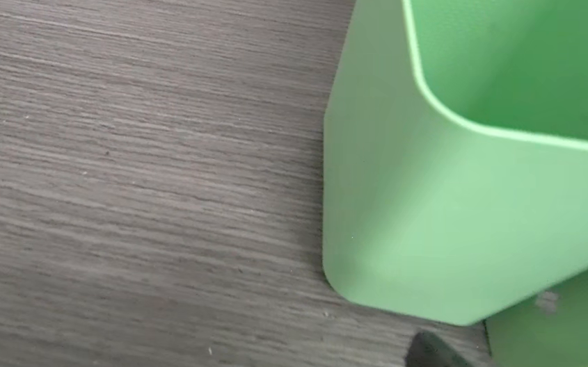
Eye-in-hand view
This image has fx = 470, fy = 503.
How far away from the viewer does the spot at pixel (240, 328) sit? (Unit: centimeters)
Roughly 16.8 centimeters from the viewpoint.

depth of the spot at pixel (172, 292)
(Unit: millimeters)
166 millimeters or so.

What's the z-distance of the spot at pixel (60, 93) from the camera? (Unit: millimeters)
Roughly 190 millimeters from the viewpoint.

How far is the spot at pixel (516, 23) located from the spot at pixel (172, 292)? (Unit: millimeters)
Just about 143 millimeters.

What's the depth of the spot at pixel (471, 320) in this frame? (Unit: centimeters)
Looks like 17.3 centimeters.

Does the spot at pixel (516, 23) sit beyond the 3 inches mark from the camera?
Yes

